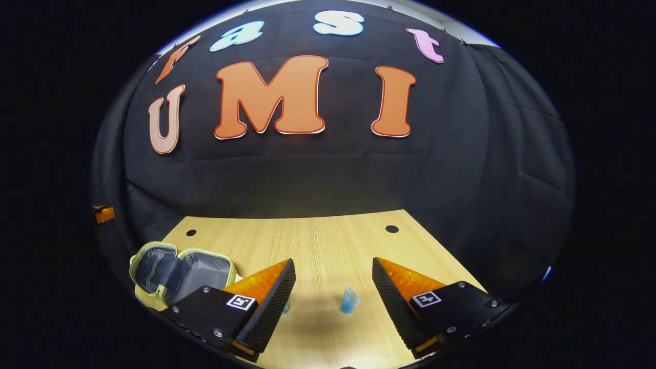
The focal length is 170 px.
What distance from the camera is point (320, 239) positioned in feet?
1.770

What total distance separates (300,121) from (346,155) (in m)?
0.199

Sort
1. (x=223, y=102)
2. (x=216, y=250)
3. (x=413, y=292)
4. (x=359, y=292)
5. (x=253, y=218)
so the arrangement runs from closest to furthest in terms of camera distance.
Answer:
1. (x=413, y=292)
2. (x=359, y=292)
3. (x=223, y=102)
4. (x=216, y=250)
5. (x=253, y=218)

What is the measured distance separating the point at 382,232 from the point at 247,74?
764 millimetres

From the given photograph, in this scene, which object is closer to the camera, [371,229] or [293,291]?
[293,291]

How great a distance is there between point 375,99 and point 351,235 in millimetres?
532

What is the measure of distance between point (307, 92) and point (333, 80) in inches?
3.62

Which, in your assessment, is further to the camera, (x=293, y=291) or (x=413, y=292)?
(x=293, y=291)

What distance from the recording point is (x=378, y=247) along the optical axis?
0.488 metres

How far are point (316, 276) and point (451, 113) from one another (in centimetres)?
85.6

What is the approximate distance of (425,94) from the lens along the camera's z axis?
443 millimetres

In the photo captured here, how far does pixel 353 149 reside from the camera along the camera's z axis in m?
0.533

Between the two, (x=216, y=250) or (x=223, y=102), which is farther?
(x=216, y=250)

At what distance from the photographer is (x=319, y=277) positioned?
0.382 meters

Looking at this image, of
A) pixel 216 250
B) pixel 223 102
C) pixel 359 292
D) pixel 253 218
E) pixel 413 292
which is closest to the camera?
pixel 413 292

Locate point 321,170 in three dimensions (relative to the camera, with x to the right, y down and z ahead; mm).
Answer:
(-25, -70, 558)

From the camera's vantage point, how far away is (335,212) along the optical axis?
66.8 centimetres

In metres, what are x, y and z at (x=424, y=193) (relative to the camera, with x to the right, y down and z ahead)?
(0.451, 0.024, 0.680)

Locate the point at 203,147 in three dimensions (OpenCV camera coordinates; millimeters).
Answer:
(-441, -164, 438)

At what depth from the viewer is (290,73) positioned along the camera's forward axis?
363 millimetres

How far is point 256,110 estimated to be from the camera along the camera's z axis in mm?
411

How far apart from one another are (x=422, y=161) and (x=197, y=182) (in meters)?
0.917

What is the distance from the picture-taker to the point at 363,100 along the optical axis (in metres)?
0.444
